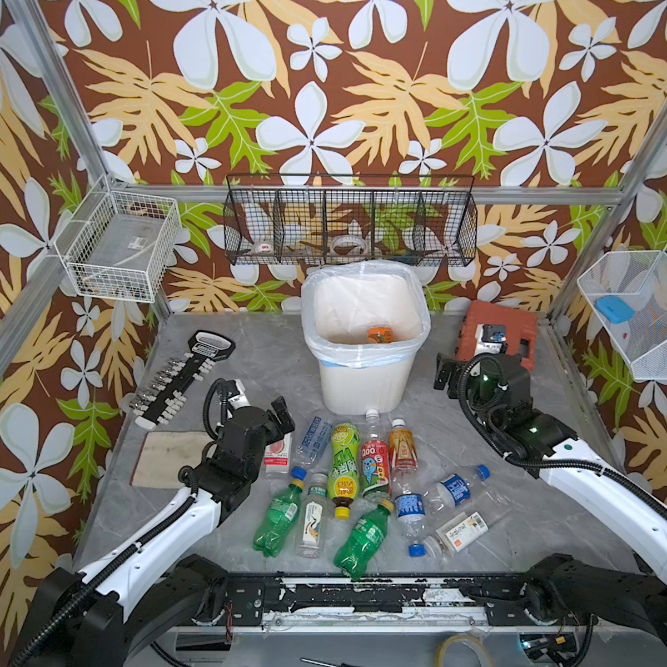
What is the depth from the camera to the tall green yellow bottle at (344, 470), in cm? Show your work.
Real span ~ 20.8 cm
Edges: (342, 520), (345, 421)
Span in the image = sqrt((345 - 342)**2 + (520 - 421)**2) = 99 px
Focal length ~ 410 px
Depth = focal length * real span / span in the image = 410 * 20.8 / 99 = 86.1 cm
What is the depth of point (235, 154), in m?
0.891
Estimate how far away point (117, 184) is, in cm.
92.9
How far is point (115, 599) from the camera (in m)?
0.423
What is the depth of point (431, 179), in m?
0.933
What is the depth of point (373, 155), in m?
0.890
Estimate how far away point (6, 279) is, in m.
0.661
